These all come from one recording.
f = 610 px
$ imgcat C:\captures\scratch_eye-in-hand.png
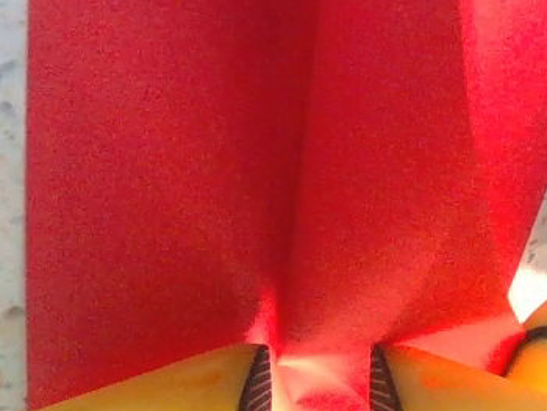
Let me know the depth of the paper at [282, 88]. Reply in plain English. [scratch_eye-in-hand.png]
7.6 cm.
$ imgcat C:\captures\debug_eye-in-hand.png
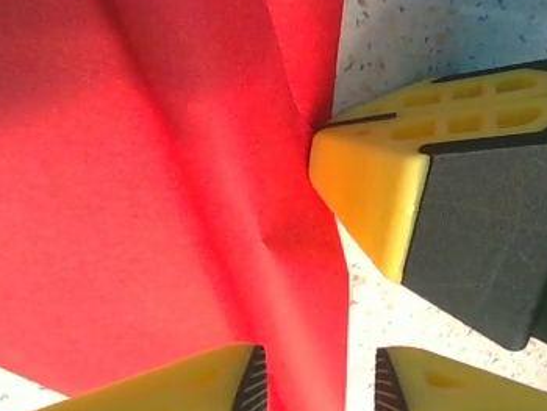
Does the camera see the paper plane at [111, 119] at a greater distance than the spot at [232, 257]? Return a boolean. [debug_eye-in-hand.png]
False
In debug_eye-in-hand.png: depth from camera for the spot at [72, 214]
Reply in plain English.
The depth is 13.5 cm.
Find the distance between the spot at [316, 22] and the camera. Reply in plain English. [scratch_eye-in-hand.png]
The spot at [316, 22] sits about 7.4 cm away.
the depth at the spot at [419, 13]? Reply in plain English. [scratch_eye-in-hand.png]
The depth is 8.0 cm.
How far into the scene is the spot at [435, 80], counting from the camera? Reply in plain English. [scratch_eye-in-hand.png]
Maybe 8.7 cm.
